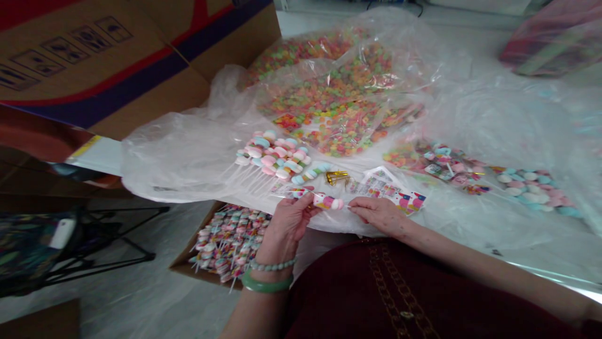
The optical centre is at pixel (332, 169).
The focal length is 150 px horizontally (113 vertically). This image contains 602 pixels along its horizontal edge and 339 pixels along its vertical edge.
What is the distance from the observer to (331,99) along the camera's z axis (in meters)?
0.447

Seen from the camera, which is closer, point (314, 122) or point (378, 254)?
point (378, 254)

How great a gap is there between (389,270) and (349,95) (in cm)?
53.8

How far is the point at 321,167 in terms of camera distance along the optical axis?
1.200 feet

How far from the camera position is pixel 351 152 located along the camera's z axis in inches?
15.19

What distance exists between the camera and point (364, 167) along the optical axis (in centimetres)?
38.2

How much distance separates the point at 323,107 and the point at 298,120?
88 millimetres

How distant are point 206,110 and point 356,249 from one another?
530mm

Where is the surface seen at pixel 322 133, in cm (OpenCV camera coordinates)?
(-2.6, -12.7, 40.0)

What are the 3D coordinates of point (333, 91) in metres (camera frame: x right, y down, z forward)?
(0.001, -0.304, 0.441)

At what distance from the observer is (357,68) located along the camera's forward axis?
412mm

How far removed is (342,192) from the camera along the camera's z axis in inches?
14.00

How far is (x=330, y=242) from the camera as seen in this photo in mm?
361

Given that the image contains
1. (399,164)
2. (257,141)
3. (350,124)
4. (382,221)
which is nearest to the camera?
(382,221)

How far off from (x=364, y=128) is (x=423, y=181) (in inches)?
9.09

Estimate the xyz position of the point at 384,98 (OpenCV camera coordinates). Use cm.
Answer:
(14.3, -25.9, 41.7)

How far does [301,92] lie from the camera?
440mm

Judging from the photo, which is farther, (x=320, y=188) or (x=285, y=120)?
(x=285, y=120)

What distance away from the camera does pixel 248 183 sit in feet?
1.177

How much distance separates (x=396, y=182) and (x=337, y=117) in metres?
0.291

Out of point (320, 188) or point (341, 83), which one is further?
point (341, 83)

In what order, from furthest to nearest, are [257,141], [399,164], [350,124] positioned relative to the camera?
[350,124], [399,164], [257,141]

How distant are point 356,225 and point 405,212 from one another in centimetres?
11.1
